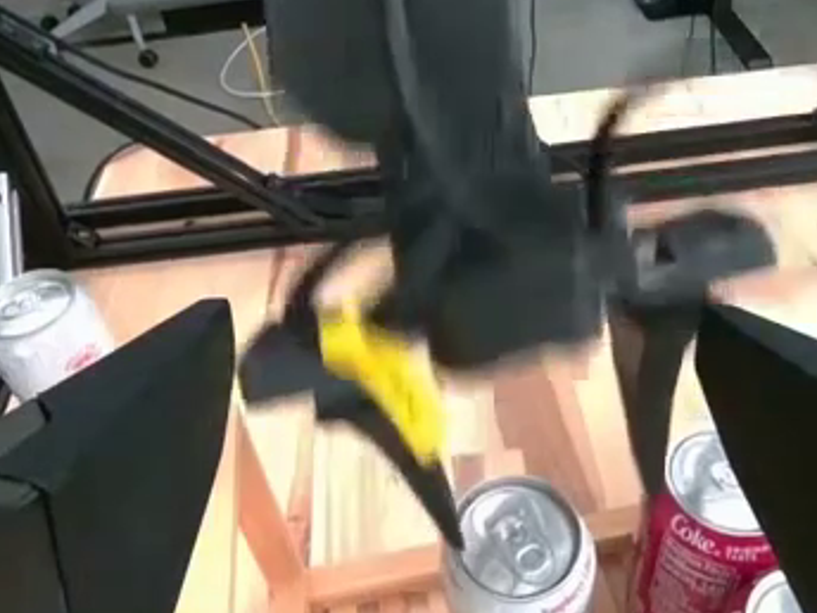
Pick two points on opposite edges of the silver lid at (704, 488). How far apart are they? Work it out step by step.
Real span ~ 3.9 cm
Edges: (683, 441), (725, 532)
Apparent span = sqrt((725 - 683)**2 + (532 - 441)**2) = 100 px
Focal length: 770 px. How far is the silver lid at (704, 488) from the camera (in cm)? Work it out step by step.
Distance from the camera = focal length * real span / apparent span = 770 * 3.9 / 100 = 30.0 cm
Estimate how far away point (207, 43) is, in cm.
286.0
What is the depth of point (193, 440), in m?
0.087
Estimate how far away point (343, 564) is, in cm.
42.2
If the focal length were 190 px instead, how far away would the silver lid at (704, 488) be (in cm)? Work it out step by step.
Distance from the camera = focal length * real span / apparent span = 190 * 3.9 / 100 = 7.4 cm
